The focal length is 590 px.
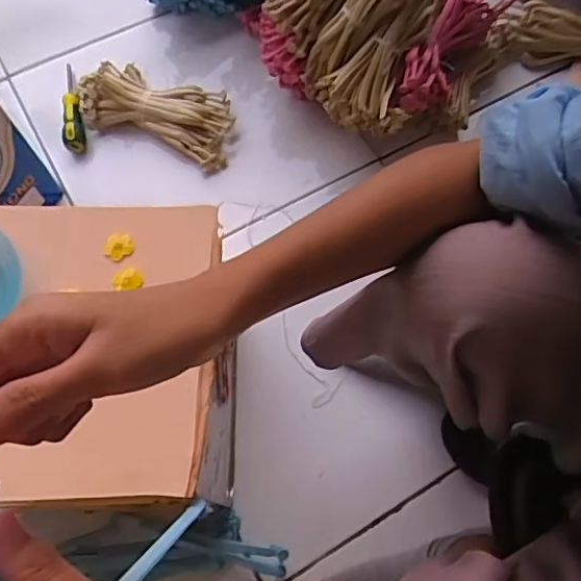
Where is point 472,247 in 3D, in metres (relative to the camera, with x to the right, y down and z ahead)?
(0.102, -0.024, 0.322)

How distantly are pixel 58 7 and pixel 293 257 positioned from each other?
4.758 ft

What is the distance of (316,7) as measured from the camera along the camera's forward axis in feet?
2.33

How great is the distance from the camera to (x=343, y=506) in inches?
25.45

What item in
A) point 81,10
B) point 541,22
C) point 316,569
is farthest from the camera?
point 81,10

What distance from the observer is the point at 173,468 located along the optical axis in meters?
0.43

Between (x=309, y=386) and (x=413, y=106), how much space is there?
1.229 ft

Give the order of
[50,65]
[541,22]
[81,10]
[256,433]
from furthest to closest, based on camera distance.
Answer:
1. [81,10]
2. [50,65]
3. [541,22]
4. [256,433]

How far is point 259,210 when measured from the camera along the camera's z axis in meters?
0.80

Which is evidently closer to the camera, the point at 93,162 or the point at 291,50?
the point at 291,50

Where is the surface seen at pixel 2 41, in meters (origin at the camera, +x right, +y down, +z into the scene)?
(-0.728, -0.633, 1.536)

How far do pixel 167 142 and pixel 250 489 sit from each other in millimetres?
463

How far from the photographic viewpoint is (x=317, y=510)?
0.64 m

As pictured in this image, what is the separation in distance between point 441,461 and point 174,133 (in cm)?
54.1

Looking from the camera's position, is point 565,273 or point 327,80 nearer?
point 565,273

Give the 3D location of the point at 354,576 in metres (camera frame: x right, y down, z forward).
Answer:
(0.066, 0.292, 0.597)

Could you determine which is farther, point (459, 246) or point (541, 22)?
point (541, 22)

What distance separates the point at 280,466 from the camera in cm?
66.2

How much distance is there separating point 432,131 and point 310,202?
0.20 meters

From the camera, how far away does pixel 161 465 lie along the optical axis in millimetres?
429

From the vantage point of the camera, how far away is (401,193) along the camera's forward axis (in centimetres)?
32.4

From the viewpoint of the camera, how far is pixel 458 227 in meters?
0.34

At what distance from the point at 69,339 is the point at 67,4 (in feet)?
4.79
